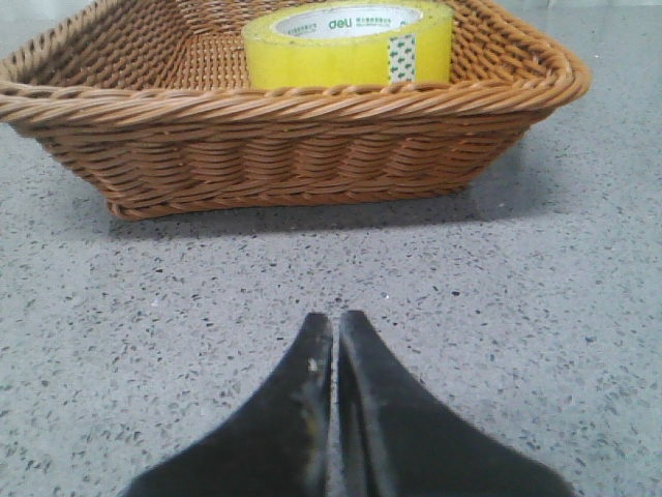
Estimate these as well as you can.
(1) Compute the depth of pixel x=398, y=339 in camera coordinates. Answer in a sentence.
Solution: Looking through the camera, pixel x=398, y=339 is about 17.7 centimetres away.
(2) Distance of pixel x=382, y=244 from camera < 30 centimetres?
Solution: Yes
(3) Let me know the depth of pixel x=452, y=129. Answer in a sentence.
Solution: The estimated depth of pixel x=452, y=129 from the camera is 19.4 centimetres.
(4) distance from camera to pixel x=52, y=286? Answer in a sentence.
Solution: From the viewpoint of this photo, pixel x=52, y=286 is 19.9 centimetres away.
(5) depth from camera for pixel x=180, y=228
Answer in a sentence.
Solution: The range from the camera to pixel x=180, y=228 is 23.0 centimetres.
